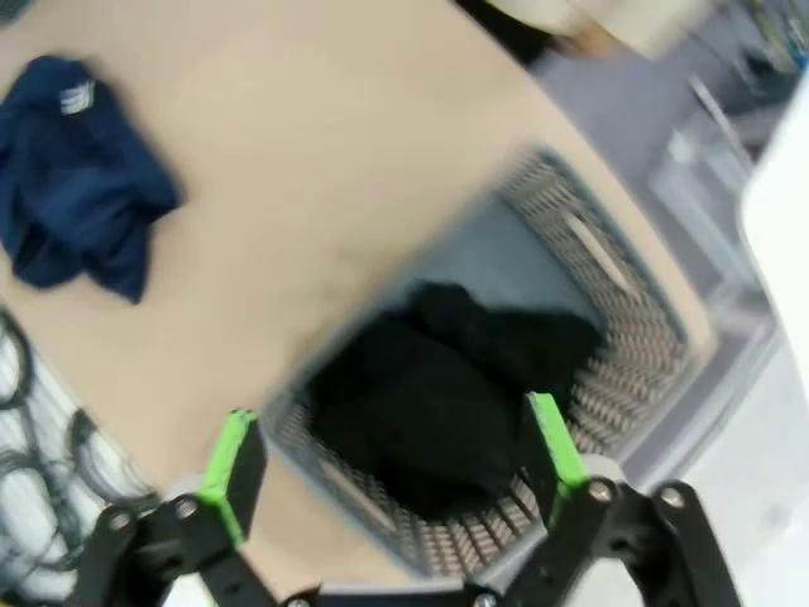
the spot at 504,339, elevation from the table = 76 millimetres.
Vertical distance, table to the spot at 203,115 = 0 millimetres.
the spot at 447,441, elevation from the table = 140 millimetres.
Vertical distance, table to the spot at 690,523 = 367 millimetres.
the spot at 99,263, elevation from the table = 40 millimetres.
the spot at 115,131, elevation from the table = 39 millimetres.
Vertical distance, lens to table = 431 millimetres.
